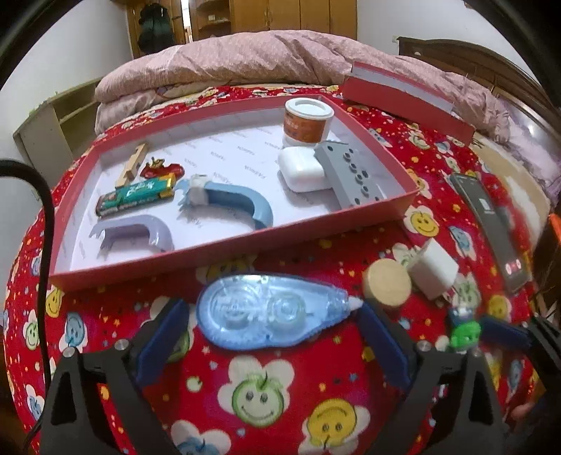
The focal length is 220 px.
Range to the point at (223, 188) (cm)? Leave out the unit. 13.5
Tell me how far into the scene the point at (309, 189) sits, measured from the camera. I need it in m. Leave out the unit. 0.148
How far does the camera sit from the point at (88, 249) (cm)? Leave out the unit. 12.9
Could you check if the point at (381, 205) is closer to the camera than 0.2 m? Yes.
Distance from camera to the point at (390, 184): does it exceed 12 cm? Yes.
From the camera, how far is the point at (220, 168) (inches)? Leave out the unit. 6.8
